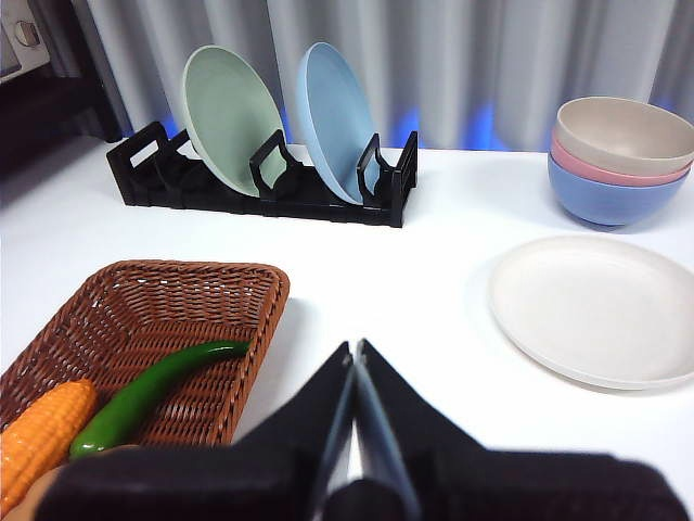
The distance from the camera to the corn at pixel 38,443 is 0.325 m.
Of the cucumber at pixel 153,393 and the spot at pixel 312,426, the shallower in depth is the spot at pixel 312,426.
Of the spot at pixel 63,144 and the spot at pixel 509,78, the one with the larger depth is the spot at pixel 63,144.
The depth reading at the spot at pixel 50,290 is 0.556 m.
